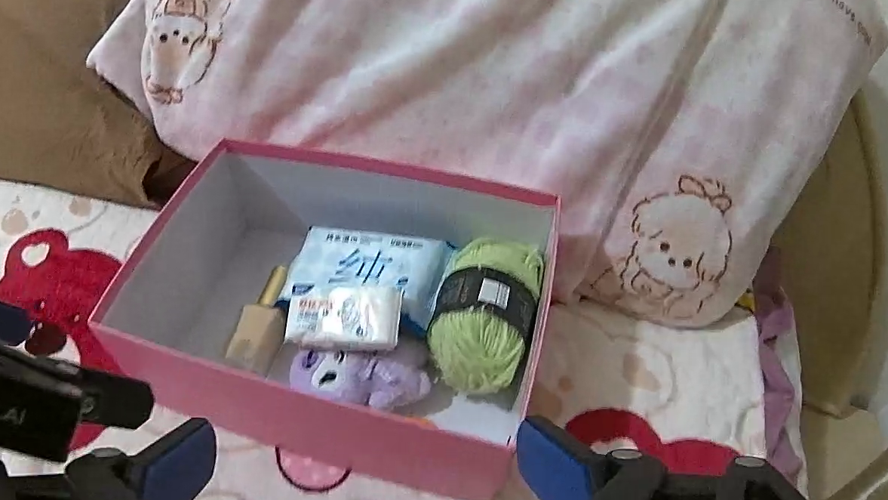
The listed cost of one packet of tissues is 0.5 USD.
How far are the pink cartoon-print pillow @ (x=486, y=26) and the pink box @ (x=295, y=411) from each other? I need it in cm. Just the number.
31.3
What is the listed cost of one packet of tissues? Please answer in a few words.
0.5 USD
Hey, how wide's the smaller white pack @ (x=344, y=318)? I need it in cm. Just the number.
4.6
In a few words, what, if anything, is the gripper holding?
Nothing; it appears empty.
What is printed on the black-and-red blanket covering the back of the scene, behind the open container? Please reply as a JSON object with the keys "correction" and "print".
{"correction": "The blanket behind the container is pale pink, not black and red.", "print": "cartoon animal characters"}
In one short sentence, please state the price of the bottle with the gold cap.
The price of the bottle cannot be determined from the photo.
